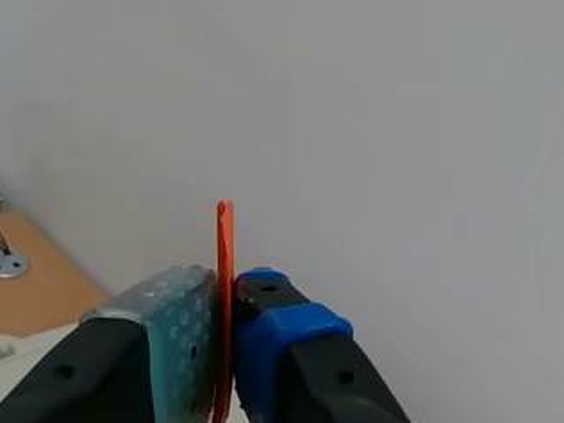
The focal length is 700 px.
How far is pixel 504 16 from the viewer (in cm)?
61.9

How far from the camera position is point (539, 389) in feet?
2.126

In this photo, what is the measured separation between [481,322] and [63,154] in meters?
0.666

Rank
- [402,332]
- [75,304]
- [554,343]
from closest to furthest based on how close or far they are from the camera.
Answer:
[554,343] < [402,332] < [75,304]

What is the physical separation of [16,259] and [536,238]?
747 mm

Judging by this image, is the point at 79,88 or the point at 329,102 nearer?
the point at 329,102

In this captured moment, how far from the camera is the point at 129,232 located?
3.235ft

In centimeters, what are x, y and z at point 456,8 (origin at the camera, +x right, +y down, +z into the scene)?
(15.7, -18.2, 64.4)

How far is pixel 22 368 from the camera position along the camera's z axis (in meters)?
0.556

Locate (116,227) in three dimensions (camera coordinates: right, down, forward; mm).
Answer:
(-235, 24, 1002)

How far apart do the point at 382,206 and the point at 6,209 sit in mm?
705

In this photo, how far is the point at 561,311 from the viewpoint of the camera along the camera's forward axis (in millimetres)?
626

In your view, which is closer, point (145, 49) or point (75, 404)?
point (75, 404)

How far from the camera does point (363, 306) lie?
2.491 feet

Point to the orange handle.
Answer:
(223, 240)

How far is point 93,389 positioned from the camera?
0.276 feet

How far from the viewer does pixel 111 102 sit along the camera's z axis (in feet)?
3.146

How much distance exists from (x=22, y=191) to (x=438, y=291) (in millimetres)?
731
